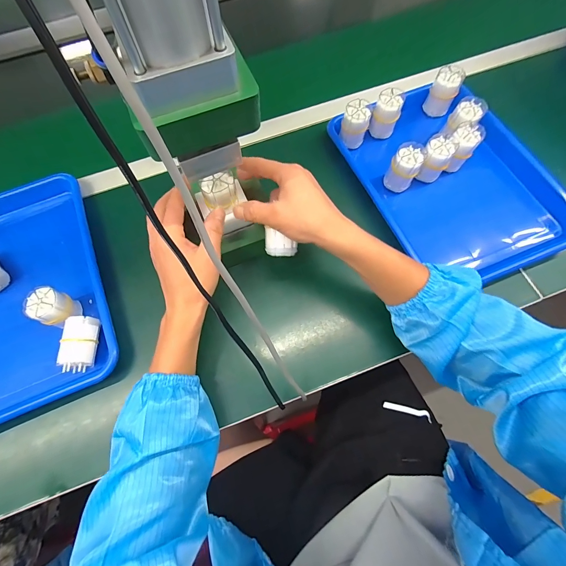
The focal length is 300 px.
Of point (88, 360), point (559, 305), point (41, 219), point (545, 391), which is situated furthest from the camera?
point (559, 305)

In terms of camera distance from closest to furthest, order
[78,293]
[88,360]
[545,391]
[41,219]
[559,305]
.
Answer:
[545,391]
[88,360]
[78,293]
[41,219]
[559,305]

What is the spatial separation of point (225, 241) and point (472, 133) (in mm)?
375

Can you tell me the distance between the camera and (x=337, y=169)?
20.20 inches

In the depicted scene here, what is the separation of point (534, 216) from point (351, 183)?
0.264 meters

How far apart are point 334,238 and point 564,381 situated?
22.6 centimetres

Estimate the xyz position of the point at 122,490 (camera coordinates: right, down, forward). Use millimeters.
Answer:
(-146, 188, 270)

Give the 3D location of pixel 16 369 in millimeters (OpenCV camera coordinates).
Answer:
(-391, 126, 423)

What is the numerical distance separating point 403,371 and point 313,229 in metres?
0.358

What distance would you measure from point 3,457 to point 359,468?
18.82 inches

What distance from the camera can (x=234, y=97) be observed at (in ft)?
0.732

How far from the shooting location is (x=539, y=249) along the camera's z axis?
1.449 feet

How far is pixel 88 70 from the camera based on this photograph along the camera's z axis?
0.673ft

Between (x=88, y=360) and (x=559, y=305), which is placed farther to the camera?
(x=559, y=305)

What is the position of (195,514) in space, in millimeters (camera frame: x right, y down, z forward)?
(-94, 246, 324)

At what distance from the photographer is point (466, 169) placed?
1.627ft

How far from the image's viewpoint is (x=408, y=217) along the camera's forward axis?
1.585ft

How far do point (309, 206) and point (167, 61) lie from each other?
0.178m

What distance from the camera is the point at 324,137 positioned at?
0.501 m

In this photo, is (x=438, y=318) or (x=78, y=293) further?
(x=78, y=293)

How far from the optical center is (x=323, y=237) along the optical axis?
319 millimetres

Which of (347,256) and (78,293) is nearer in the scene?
(347,256)

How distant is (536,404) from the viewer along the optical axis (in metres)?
0.283
